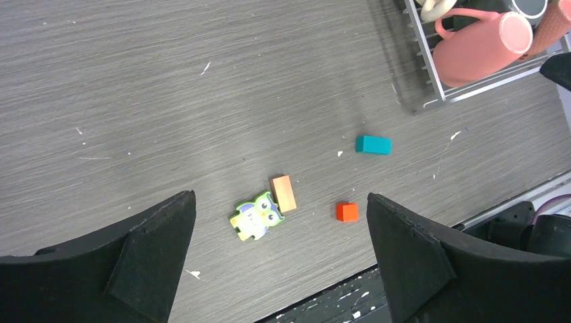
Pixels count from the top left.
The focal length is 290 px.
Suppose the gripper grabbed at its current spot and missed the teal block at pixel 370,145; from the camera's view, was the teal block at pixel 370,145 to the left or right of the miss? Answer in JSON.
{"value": "right"}

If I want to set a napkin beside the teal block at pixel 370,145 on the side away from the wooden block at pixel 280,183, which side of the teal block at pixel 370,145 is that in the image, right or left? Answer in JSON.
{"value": "right"}

